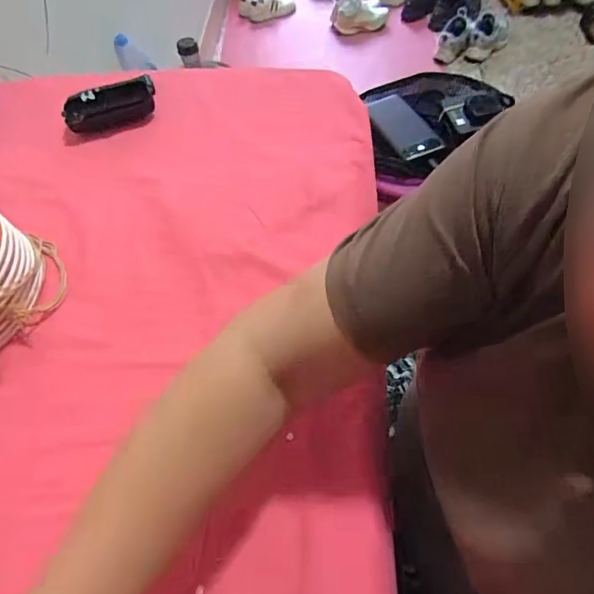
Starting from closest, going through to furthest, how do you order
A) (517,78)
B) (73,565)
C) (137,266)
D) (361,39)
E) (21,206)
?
(73,565)
(137,266)
(21,206)
(517,78)
(361,39)

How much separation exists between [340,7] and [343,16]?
0.04m

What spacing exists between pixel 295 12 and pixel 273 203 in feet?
7.67

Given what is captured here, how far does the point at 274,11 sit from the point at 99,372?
8.253ft

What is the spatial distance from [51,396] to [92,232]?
0.18 meters

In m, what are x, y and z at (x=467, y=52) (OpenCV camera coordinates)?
(0.771, -1.104, 1.928)

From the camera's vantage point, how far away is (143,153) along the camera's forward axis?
1.738ft

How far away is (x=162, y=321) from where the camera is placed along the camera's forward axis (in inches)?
15.92

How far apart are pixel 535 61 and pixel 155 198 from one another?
2.05 m

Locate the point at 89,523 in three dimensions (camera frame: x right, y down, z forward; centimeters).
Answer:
(-10.4, 11.4, 22.7)

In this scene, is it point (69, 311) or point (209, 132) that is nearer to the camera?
point (69, 311)

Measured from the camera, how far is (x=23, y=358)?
0.40 metres

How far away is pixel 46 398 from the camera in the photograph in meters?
0.38

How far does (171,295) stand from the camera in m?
0.42

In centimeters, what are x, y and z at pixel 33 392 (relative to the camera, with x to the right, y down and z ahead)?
(-22.4, 8.1, 38.3)

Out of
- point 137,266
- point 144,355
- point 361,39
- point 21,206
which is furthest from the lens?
point 361,39

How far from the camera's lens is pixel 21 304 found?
15.77 inches

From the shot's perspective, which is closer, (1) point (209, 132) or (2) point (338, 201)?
(2) point (338, 201)

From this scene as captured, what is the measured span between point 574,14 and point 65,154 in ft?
8.39

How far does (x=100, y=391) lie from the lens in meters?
0.38

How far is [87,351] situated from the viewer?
39.8 centimetres

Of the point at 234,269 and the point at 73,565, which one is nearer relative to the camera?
the point at 73,565

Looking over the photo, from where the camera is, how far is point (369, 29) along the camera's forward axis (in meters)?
2.14
